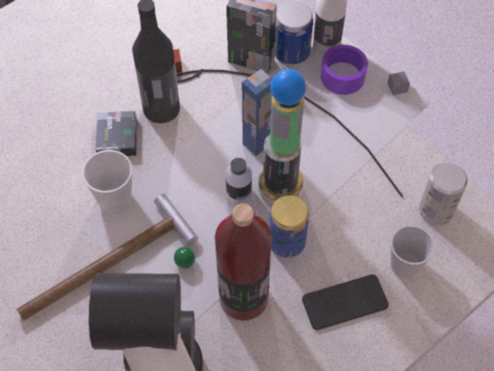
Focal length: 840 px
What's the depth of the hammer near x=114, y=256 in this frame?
Approximately 5.0 ft
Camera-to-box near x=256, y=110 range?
Approximately 5.0 ft
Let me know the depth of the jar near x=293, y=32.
Approximately 5.5 ft
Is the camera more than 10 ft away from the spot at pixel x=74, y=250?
No
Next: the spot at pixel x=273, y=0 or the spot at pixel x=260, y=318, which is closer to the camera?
The spot at pixel x=260, y=318
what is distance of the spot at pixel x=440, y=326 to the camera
Approximately 4.8 ft
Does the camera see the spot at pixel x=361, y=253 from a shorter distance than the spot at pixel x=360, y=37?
Yes
